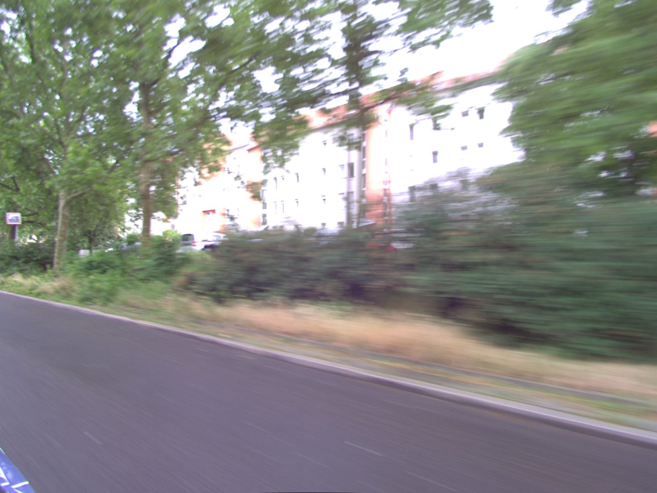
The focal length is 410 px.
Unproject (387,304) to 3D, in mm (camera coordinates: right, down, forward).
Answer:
(936, 892, 6554)

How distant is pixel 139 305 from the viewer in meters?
9.56

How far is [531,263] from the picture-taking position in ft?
15.8

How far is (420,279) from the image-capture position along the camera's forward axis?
5268 millimetres

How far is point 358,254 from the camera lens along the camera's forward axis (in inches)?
256

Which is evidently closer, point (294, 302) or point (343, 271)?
point (343, 271)

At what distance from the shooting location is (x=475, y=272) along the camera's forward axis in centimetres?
508

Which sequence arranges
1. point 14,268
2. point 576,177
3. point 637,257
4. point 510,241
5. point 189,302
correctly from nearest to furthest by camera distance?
point 637,257
point 576,177
point 510,241
point 189,302
point 14,268

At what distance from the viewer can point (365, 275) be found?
637cm

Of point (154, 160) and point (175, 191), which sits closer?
point (154, 160)

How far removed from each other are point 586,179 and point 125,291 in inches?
374

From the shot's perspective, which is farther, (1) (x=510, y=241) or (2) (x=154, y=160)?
(2) (x=154, y=160)

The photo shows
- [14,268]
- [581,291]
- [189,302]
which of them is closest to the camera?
[581,291]

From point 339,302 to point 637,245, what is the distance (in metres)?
4.02

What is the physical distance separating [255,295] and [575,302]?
5.58m

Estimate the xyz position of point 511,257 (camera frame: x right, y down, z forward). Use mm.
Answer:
(2061, 124, 4722)

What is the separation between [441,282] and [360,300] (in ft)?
5.78

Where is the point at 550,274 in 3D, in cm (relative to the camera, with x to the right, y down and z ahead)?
(247, 31, 467)

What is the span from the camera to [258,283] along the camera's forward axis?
7768mm

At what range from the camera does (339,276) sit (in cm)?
689

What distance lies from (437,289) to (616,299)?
188cm

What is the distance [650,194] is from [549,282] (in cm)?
128

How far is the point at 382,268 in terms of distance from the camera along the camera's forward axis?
6.27 m
